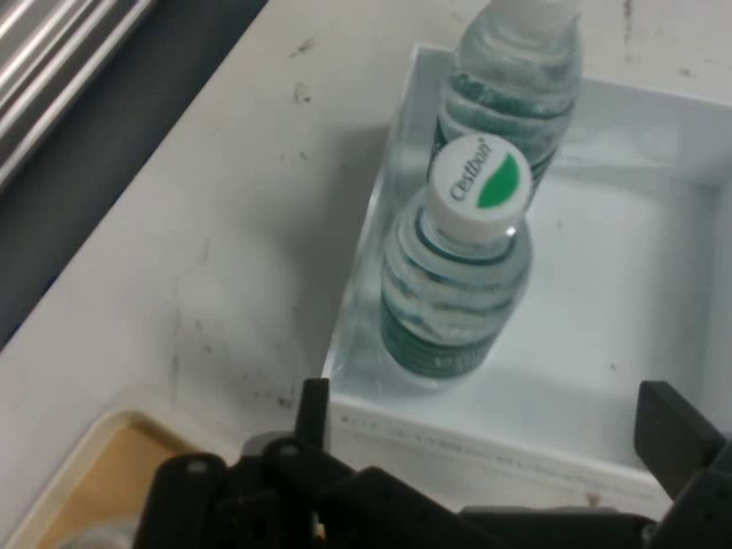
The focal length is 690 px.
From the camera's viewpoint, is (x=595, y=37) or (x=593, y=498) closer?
(x=593, y=498)

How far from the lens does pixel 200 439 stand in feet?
1.206

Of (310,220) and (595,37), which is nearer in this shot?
(310,220)

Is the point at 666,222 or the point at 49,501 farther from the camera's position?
the point at 666,222

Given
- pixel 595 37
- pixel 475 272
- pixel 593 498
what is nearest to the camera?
pixel 475 272

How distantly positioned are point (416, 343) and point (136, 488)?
0.174m

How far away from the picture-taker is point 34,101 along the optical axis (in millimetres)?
528

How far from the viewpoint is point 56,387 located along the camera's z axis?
0.383 meters

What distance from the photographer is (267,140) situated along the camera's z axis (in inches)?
17.30

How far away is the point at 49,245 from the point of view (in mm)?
622

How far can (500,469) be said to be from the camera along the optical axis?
352 mm

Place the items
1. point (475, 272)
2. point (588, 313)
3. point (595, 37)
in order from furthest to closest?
point (595, 37) → point (588, 313) → point (475, 272)

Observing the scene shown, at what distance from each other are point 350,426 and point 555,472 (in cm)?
10.0

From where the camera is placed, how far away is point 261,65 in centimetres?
46.1

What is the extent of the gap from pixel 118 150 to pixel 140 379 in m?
0.334

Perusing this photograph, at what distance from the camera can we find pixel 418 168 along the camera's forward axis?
0.428 metres

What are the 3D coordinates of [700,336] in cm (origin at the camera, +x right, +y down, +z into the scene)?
(18.5, 3.5, 38.8)

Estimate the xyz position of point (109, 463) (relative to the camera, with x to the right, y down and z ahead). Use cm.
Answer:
(-13.5, 10.0, 36.6)

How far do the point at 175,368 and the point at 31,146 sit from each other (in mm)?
265

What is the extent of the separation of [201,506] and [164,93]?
0.624 meters

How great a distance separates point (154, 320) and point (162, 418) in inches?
2.23

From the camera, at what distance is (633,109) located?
38.0 cm

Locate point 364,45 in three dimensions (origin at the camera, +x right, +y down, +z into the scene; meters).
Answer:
(-0.002, -0.154, 0.466)
